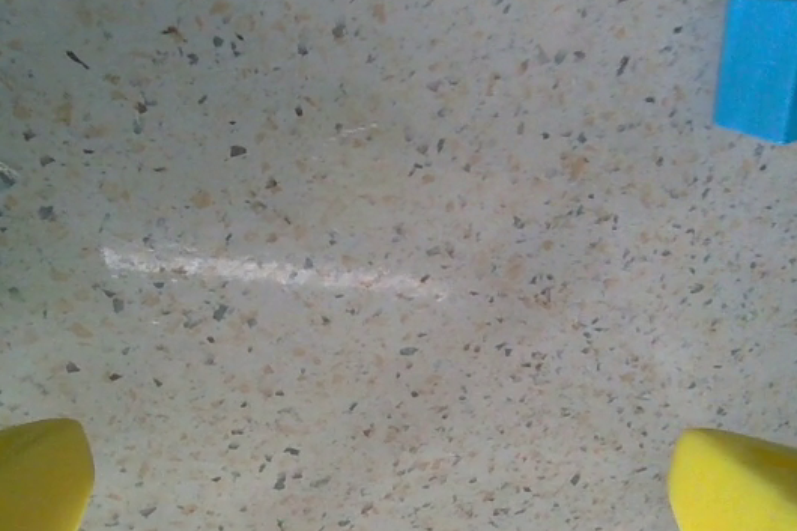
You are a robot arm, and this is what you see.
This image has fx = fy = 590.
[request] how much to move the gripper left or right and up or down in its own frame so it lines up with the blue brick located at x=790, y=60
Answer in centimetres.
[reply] 8.8 cm to the right and 5.1 cm up
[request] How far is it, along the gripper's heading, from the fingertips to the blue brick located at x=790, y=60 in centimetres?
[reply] approximately 6.2 cm
